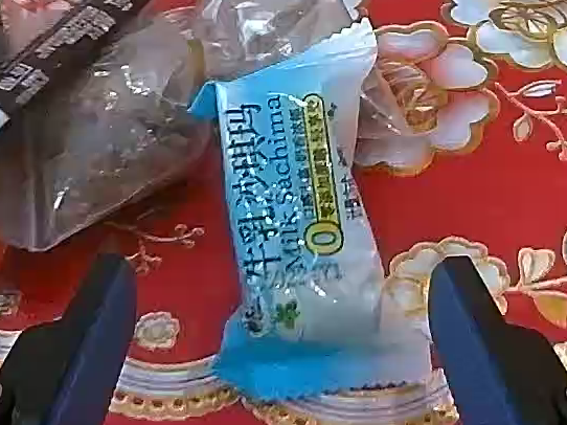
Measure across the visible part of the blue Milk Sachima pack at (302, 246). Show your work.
True size ≈ 7.7 cm
Edges: (271, 65), (328, 393)
Size in pixels = √((328 − 271)² + (393 − 65)²) = 333 px
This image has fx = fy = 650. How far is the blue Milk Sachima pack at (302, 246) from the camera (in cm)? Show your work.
Distance from the camera = focal length × true size / size in pixels = 650 × 7.7 / 333 = 15.0 cm
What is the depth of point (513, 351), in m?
0.087
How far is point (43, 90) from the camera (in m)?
0.151
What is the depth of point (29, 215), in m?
0.148
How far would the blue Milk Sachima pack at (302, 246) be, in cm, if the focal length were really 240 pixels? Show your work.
Distance from the camera = focal length × true size / size in pixels = 240 × 7.7 / 333 = 5.5 cm
